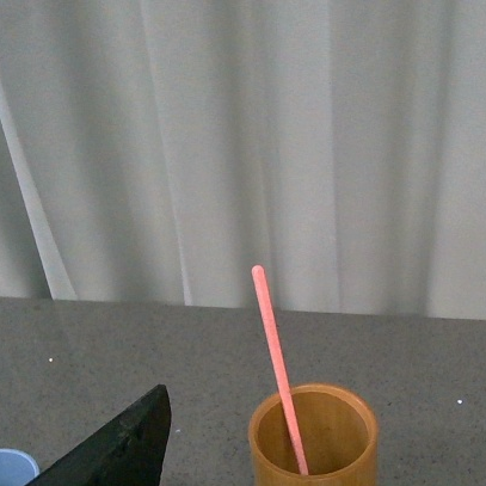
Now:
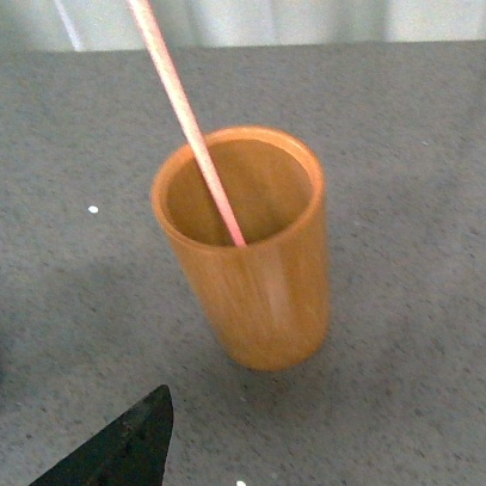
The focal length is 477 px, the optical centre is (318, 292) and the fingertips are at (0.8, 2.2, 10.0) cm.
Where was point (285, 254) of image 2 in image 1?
out of view
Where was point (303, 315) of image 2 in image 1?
out of view
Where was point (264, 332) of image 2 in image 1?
out of view
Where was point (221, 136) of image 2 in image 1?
[302, 388]
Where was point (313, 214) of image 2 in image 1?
[368, 456]
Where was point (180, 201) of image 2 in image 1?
[266, 433]
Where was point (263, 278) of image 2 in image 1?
out of view
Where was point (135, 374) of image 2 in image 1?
out of view
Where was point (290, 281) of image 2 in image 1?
out of view
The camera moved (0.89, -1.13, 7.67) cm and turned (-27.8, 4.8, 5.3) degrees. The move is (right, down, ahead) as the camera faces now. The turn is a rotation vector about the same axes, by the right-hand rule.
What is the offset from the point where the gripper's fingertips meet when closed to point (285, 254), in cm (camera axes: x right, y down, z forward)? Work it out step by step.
Same point in image 1: out of view, so can't triangulate
Estimated depth ~ 20.3 cm
Right of the camera = (x - centre x) * depth / focal length = (285 - 318) * 20.3 / 477 = -1.4 cm
Down from the camera = (y - centre y) * depth / focal length = (254 - 292) * 20.3 / 477 = -1.6 cm
Offset = (right, down, depth) - fingertips = (-1.4, -1.6, 20.3) - (0.8, 2.2, 10.0) = (-2.2, -3.8, 10.3) cm
Between the fingers? no
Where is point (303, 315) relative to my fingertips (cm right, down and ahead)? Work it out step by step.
Same point in image 1: out of view, so can't triangulate
Estimated depth ~ 25.4 cm
Right of the camera = (x - centre x) * depth / focal length = (303 - 318) * 25.4 / 477 = -0.8 cm
Down from the camera = (y - centre y) * depth / focal length = (315 - 292) * 25.4 / 477 = 1.2 cm
Offset = (right, down, depth) - fingertips = (-0.8, 1.2, 25.4) - (0.8, 2.2, 10.0) = (-1.6, -1.0, 15.4) cm
Between the fingers? no
